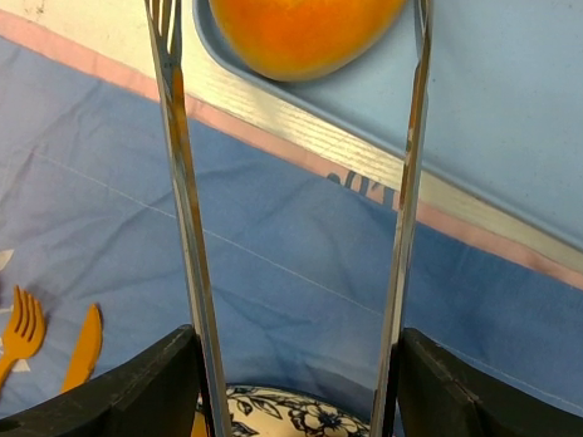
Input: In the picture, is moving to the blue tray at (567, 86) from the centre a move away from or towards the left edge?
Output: away from
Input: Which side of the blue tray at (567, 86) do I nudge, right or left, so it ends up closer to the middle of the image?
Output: right
